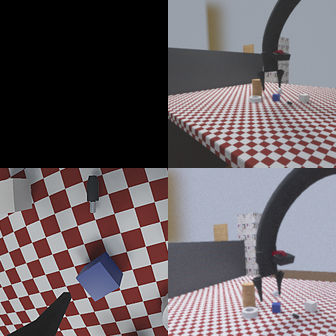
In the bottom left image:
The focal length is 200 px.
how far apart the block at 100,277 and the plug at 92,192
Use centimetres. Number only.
7.4

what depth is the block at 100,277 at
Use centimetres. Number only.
17.0

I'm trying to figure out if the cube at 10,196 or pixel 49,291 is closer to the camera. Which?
cube at 10,196

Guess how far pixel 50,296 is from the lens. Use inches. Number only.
9.0

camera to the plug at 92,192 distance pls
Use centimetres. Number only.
16.8

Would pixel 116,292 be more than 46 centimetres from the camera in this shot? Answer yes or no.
No

